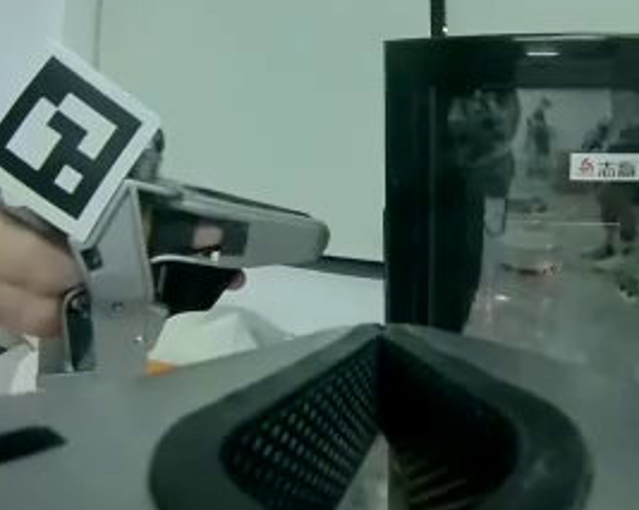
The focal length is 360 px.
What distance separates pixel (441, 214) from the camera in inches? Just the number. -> 11.1
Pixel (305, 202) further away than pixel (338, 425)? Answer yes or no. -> Yes.
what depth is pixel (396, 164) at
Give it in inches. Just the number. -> 11.0
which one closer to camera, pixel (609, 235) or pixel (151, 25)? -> pixel (609, 235)
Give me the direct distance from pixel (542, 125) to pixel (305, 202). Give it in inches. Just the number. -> 43.7
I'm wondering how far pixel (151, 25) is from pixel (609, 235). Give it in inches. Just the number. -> 70.8
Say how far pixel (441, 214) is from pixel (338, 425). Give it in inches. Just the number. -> 8.5
